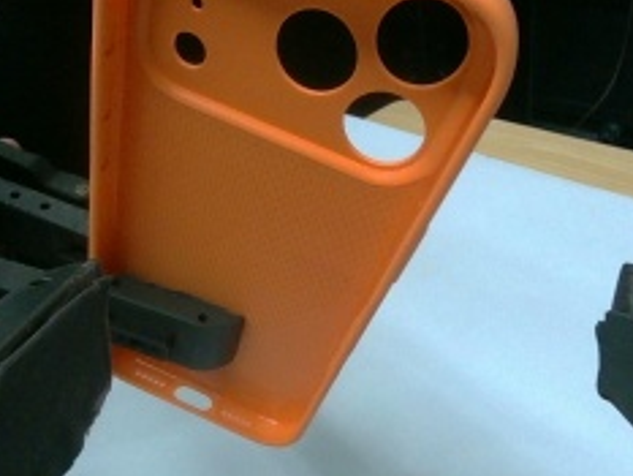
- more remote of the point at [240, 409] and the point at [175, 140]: the point at [240, 409]
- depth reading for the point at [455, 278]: 16.0 in
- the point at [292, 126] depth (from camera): 5.1 in
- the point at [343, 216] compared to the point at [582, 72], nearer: the point at [343, 216]
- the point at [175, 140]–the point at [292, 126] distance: 1.2 in
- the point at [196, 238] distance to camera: 6.2 in
